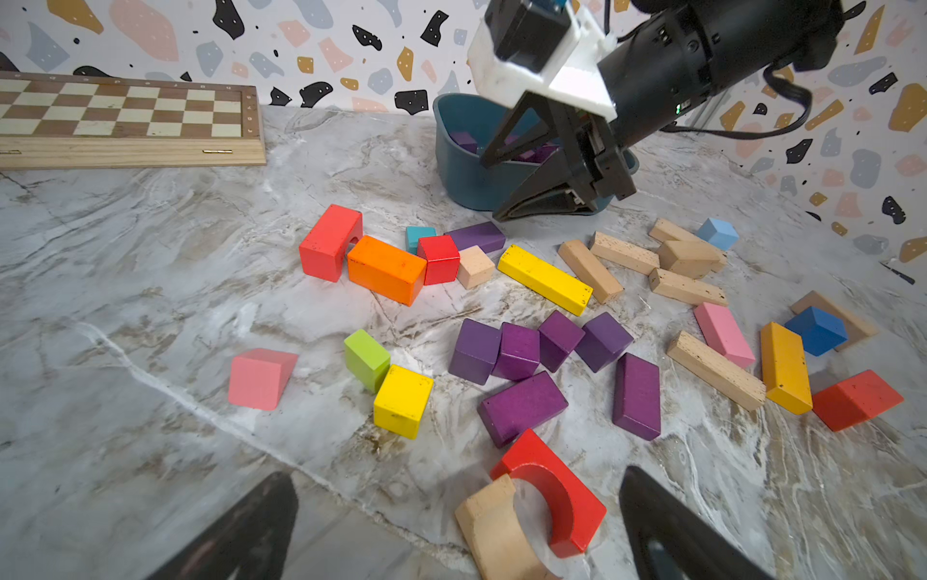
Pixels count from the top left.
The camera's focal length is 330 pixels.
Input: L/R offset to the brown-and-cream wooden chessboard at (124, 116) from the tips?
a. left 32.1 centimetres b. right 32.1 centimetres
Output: a. left 32.1 centimetres
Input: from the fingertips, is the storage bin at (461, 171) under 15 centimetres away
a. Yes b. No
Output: b. No
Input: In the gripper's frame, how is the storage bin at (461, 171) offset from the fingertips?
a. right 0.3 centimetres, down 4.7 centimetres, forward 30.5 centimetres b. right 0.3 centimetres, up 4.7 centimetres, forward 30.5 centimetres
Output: b. right 0.3 centimetres, up 4.7 centimetres, forward 30.5 centimetres
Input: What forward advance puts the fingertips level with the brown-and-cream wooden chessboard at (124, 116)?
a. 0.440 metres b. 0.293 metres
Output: b. 0.293 metres
